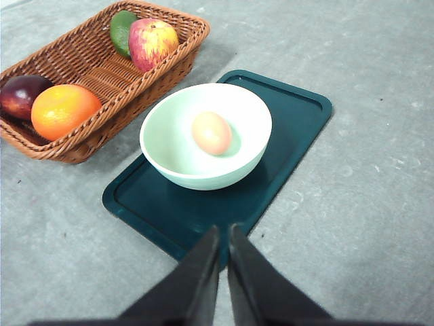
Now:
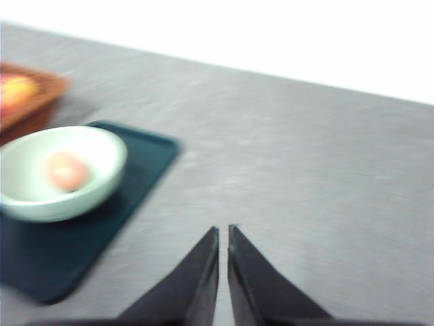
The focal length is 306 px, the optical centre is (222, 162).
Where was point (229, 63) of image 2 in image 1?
out of view
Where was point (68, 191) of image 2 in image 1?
[215, 155]
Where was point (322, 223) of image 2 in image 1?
out of view
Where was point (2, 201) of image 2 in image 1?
[161, 170]
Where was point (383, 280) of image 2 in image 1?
out of view
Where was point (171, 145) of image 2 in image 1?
[323, 106]
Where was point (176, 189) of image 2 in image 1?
[328, 164]
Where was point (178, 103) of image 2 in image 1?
[326, 46]
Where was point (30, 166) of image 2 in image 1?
[179, 125]
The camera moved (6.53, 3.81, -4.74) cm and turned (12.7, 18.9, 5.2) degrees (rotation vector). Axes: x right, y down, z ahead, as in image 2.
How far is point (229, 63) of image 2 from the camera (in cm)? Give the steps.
Same point in image 1: out of view, so can't triangulate
Depth ~ 72.3 cm
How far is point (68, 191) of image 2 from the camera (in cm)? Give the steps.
Same point in image 1: (215, 155)
Lens distortion: small
Without the rotation = (215, 155) rotated by (-12.7, -18.9, -5.2) degrees = (110, 232)
Disparity in x = 110 - 68 = 42 px
Pixels from centre = 110 - 222 = -112 px
Depth = (focal length * move right - pixels from centre * move ahead) / disparity = (306 * 6.53 - (-112) * (-4.74)) / 42 = (1998.18 - 530.88) / 42 = 1467.3 / 42 = 34.9 cm
